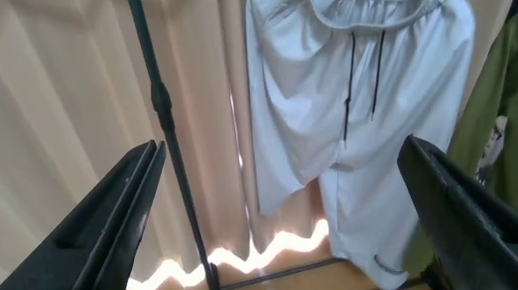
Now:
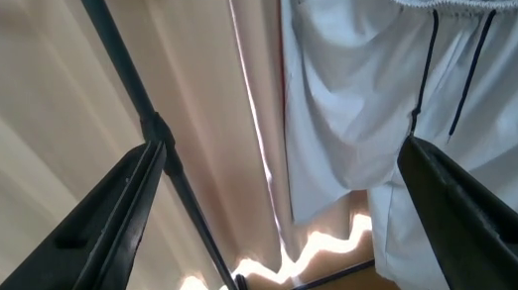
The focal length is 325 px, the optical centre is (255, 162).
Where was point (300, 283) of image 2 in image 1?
[264, 274]
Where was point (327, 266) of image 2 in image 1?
[290, 262]
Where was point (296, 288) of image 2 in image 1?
[260, 277]
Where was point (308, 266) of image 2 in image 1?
[272, 261]
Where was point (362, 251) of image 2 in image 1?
[321, 251]
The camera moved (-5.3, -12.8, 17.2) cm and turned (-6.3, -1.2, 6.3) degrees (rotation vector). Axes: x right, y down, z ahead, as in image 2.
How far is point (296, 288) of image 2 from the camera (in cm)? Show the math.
In image 1: (260, 277)
Lens distortion: small
Corrected for the turn = (260, 277) rotated by (6.3, 1.2, -6.3) degrees = (277, 237)
Shift in y = 237 - 288 = -51 px
Pixels from centre = 237 - 162 = 75 px
Depth = (focal length * move down - pixels from centre * move ahead) / shift = (325 * (-12.8) - 75 * 17.2) / (-51) = (-4160 - 1290) / (-51) = -5450 / (-51) = 106.9 cm
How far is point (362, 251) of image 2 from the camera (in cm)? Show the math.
In image 1: (321, 251)
Lens distortion: small
Corrected for the turn = (321, 251) rotated by (6.3, 1.2, -6.3) degrees = (334, 206)
Shift in y = 206 - 251 = -45 px
Pixels from centre = 206 - 162 = 44 px
Depth = (focal length * move down - pixels from centre * move ahead) / shift = (325 * (-12.8) - 44 * 17.2) / (-45) = (-4160 - 756.8) / (-45) = -4916.8 / (-45) = 109.3 cm
